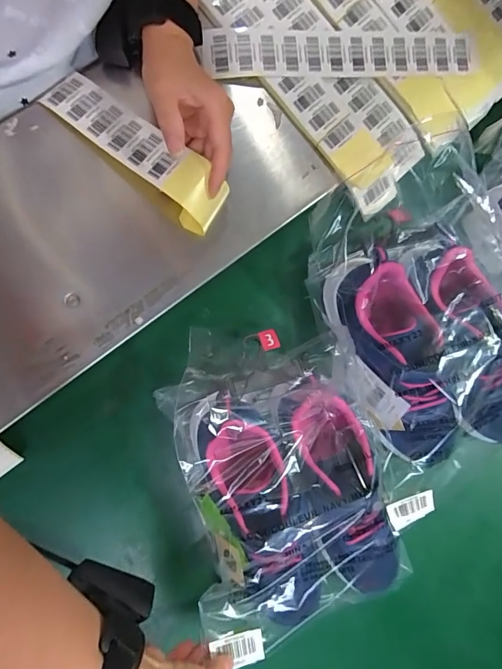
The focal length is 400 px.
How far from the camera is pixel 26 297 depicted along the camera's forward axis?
51.5 cm

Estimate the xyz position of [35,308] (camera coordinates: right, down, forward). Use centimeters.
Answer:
(-28.4, -3.4, 52.1)

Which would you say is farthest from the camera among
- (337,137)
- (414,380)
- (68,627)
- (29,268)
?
(29,268)

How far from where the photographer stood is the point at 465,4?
0.465 m

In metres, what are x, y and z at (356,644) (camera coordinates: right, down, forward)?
(0.125, 0.365, 0.466)

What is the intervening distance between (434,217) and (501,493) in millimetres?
342

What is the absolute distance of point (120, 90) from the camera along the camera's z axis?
0.427 metres

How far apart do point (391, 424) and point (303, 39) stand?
0.426 meters

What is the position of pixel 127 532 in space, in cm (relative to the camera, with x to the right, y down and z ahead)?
(-13.4, 21.5, 43.0)

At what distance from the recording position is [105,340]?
15.88 inches

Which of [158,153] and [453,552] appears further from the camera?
[453,552]

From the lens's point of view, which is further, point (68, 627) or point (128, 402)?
point (128, 402)

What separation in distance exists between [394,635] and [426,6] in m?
0.728

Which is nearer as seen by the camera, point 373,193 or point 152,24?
point 152,24

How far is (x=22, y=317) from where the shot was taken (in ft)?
1.644

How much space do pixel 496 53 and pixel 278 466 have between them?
1.758 ft

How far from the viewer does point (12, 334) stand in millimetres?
479

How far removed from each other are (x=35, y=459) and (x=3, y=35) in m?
0.380

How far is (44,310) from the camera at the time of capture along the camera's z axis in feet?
1.742

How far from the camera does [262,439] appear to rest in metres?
0.386

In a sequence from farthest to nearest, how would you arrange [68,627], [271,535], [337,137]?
1. [337,137]
2. [271,535]
3. [68,627]

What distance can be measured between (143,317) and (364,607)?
430 mm

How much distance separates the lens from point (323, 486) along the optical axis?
1.245 ft
